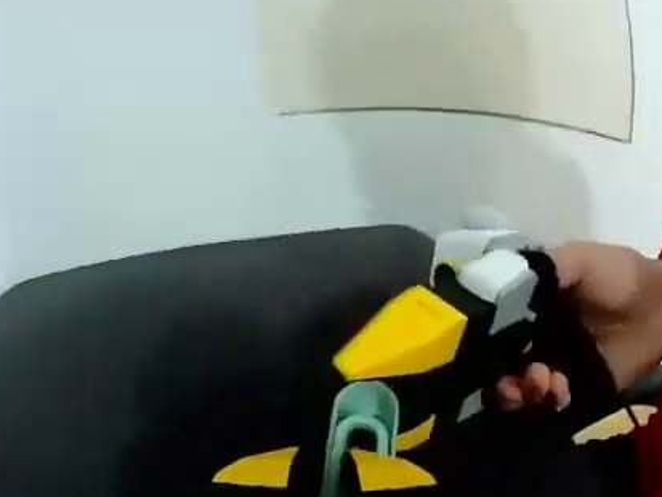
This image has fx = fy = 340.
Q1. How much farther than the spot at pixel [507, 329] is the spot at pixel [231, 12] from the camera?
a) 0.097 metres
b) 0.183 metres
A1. b)

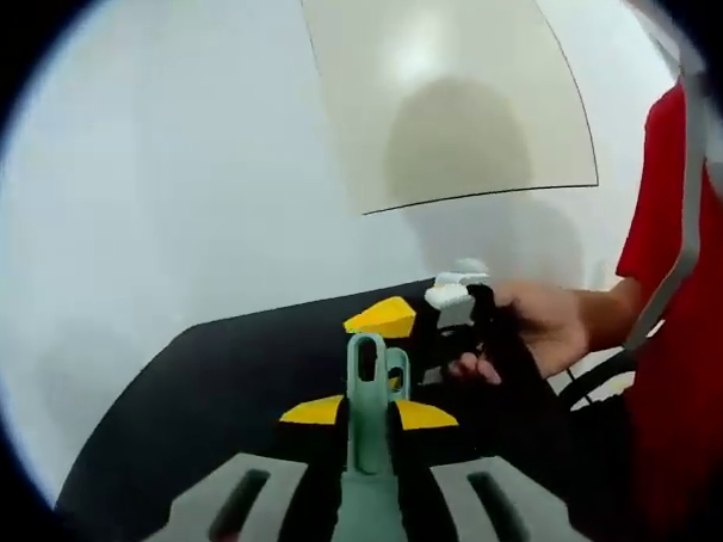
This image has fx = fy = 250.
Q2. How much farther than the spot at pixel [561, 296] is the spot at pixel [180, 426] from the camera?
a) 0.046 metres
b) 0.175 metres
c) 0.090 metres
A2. a)

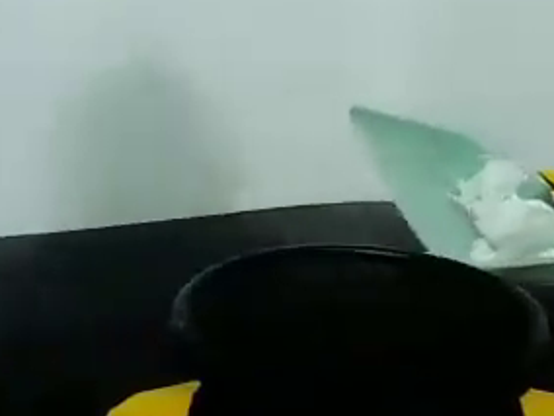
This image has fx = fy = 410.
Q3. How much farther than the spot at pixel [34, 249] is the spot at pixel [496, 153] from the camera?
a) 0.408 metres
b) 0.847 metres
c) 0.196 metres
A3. c)

